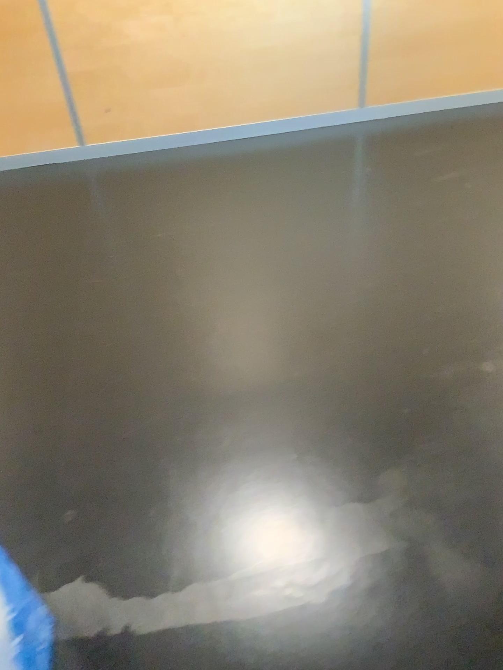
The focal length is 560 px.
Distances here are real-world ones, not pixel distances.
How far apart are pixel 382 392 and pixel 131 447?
0.78 m

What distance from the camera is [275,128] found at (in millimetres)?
3271

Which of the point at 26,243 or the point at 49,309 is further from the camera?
the point at 26,243

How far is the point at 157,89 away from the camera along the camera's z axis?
3055 millimetres

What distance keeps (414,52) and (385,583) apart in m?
2.92

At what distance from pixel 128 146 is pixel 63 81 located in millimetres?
472

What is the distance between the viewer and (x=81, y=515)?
1482 mm

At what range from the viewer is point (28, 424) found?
5.72 ft

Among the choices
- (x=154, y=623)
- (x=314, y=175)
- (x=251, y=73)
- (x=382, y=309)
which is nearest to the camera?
(x=154, y=623)

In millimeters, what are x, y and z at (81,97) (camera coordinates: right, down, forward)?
(-919, -1256, 3020)

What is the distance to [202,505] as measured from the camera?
4.86ft

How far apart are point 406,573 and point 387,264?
4.16ft

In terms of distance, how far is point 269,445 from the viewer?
63.7 inches

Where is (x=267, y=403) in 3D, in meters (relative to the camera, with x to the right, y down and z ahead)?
(0.05, 0.23, 1.73)

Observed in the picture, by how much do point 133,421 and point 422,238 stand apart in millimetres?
1439

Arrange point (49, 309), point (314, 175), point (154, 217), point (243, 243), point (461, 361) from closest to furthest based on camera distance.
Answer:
point (461, 361), point (49, 309), point (243, 243), point (154, 217), point (314, 175)

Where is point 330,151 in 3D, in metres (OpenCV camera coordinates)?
(0.45, -0.98, 3.10)

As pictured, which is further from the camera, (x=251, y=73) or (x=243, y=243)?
(x=251, y=73)

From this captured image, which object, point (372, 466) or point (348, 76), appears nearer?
point (372, 466)

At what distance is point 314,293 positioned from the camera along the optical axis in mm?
2133

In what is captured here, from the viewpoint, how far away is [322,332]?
1.96m

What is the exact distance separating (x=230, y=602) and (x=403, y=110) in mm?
2970

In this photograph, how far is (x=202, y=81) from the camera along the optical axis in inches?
121
